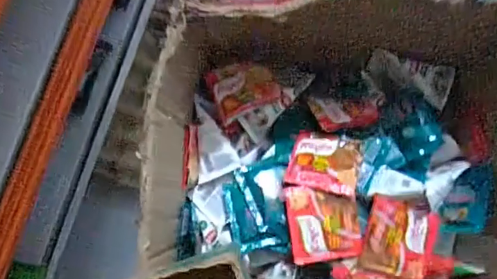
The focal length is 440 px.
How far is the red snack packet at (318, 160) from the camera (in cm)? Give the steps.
Edge pixels: (290, 156), (358, 171)
Real size ~ 7.9 cm
Apparent size = sqrt((358 - 290)**2 + (171 - 156)**2) = 70 px
Distance from the camera = focal length * real size / apparent size = 440 * 7.9 / 70 = 49.7 cm
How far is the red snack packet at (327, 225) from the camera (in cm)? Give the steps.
Edge pixels: (288, 226), (361, 226)
Real size ~ 8.0 cm
Apparent size = 361 - 288 = 73 px
Distance from the camera = focal length * real size / apparent size = 440 * 8.0 / 73 = 48.2 cm
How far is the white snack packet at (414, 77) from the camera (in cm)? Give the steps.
Edge pixels: (366, 64), (450, 90)
Real size ~ 10.8 cm
Apparent size = sqrt((450 - 366)**2 + (90 - 64)**2) = 88 px
Distance from the camera = focal length * real size / apparent size = 440 * 10.8 / 88 = 54.0 cm
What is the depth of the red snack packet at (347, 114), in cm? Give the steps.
Edge pixels: (311, 111), (379, 113)
Real size ~ 8.1 cm
Apparent size = sqrt((379 - 311)**2 + (113 - 111)**2) = 68 px
Distance from the camera = focal length * real size / apparent size = 440 * 8.1 / 68 = 52.4 cm
